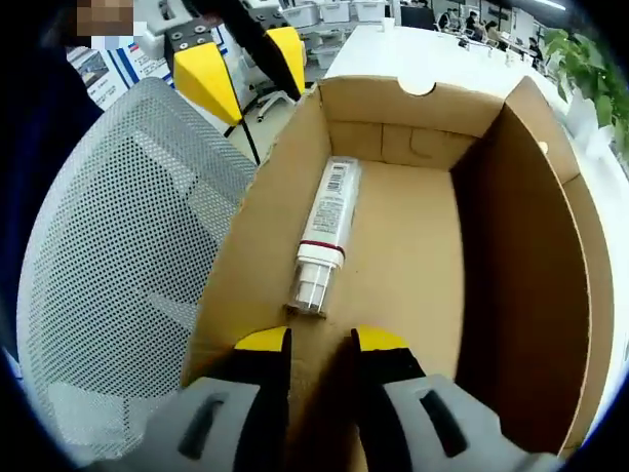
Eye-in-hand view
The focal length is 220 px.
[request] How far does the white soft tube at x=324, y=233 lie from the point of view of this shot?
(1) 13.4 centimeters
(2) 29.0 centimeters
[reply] 1
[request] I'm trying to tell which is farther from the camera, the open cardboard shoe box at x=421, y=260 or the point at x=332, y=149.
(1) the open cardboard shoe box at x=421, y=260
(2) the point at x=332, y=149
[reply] 2
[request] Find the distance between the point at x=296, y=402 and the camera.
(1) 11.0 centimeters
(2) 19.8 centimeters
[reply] 1
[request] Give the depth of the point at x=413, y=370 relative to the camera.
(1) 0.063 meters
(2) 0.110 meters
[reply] 1
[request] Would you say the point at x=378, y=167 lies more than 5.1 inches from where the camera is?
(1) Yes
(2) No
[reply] 1
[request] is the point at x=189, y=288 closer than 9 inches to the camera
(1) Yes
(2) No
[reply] 1
